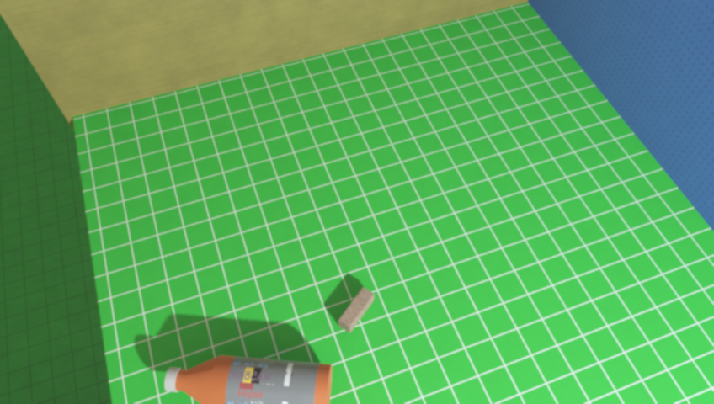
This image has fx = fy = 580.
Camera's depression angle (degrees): 57°
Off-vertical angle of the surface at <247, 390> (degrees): 66°
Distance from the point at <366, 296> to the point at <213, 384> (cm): 23.8 centimetres
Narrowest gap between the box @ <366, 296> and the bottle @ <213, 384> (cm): 6.2 centimetres
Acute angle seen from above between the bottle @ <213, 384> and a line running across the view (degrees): 5°
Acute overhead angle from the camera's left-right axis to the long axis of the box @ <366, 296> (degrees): 55°
